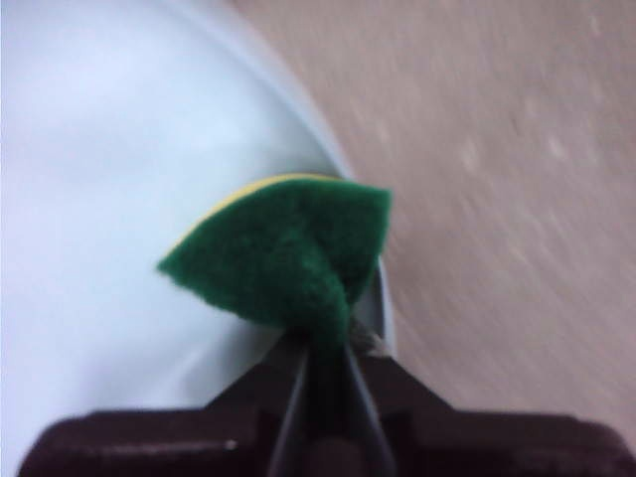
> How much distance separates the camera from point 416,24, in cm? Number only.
36.6
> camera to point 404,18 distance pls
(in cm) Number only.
36.3
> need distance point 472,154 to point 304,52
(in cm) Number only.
15.1
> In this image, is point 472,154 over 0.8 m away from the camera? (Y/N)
N
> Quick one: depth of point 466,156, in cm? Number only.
35.2
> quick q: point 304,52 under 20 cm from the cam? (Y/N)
N
